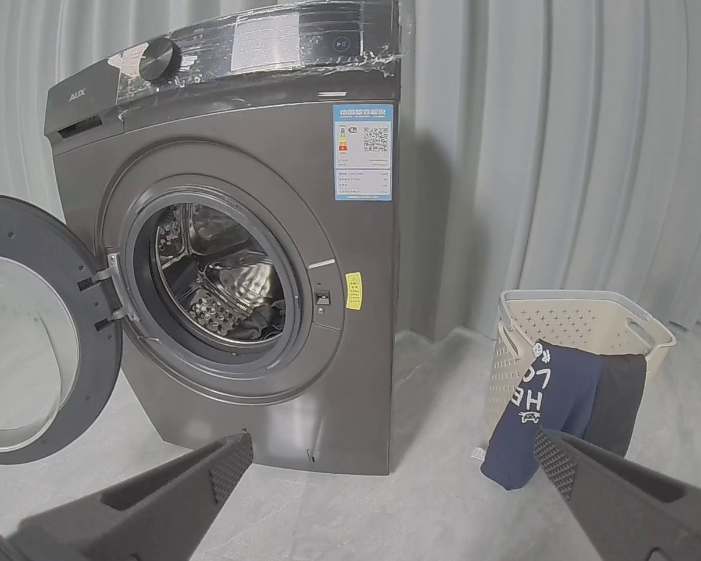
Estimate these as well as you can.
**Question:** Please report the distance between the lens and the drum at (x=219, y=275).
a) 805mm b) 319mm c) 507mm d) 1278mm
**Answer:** a

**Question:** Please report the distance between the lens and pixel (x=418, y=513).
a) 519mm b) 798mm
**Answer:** a

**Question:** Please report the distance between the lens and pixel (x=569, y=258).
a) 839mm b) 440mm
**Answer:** a

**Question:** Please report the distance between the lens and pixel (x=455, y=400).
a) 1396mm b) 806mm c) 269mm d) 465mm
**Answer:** b

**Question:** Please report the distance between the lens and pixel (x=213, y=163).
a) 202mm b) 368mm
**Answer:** b

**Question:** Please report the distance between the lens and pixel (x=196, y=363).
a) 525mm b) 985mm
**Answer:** a

